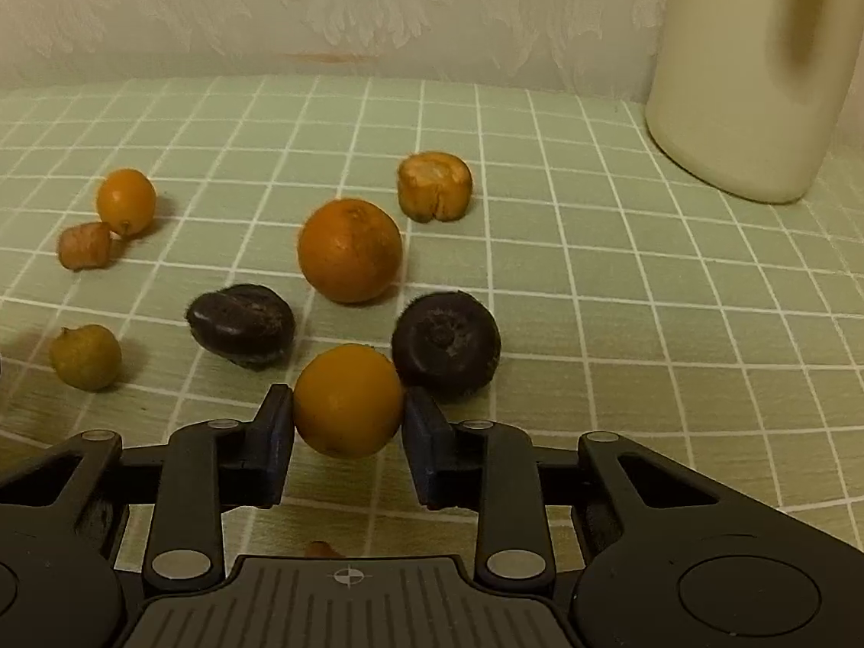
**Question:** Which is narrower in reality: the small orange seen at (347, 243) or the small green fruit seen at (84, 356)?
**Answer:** small green fruit

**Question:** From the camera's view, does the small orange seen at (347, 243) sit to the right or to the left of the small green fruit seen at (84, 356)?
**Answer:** right

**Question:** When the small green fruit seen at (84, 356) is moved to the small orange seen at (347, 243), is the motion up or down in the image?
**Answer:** up

